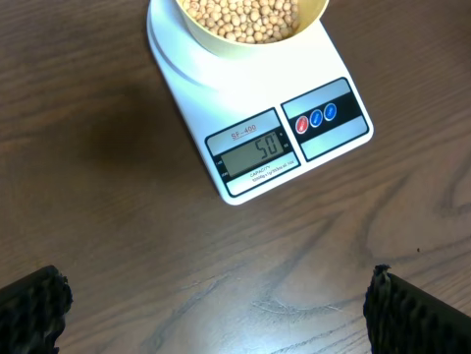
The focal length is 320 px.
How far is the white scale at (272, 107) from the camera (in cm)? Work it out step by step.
Physical span ≈ 15.0 cm
Opposite edges: (179, 109), (328, 39)
Span in pixels = √((328 − 179)² + (109 − 39)²) = 165 px
Distance from the camera = focal length × physical span / span in pixels = 320 × 15.0 / 165 = 29.1 cm
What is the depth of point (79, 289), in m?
0.257
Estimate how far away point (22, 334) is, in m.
0.079
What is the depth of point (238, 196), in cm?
26.5
